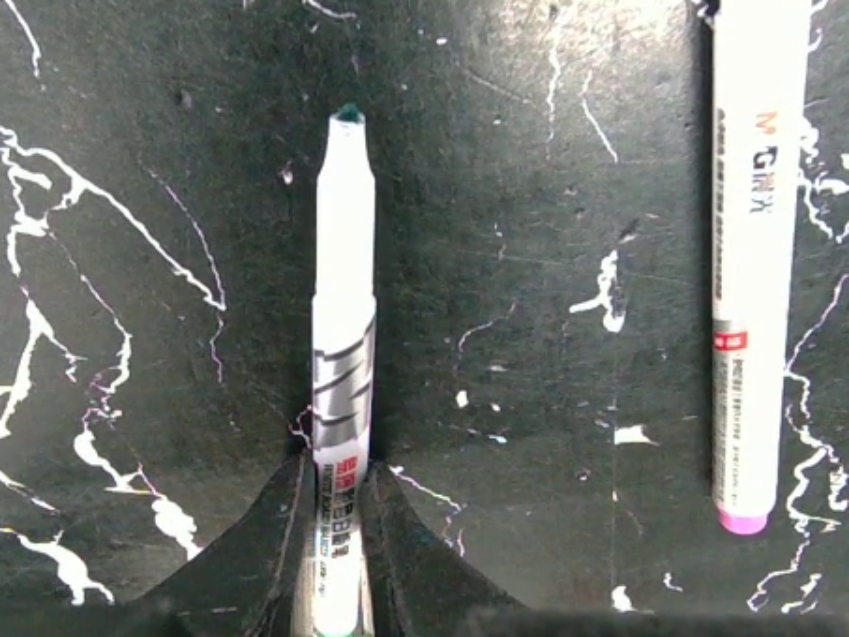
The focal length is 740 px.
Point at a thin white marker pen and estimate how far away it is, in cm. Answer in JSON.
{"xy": [763, 19], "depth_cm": 8.4}
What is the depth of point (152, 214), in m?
0.111
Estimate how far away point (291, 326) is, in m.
0.125
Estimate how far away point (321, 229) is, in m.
0.109
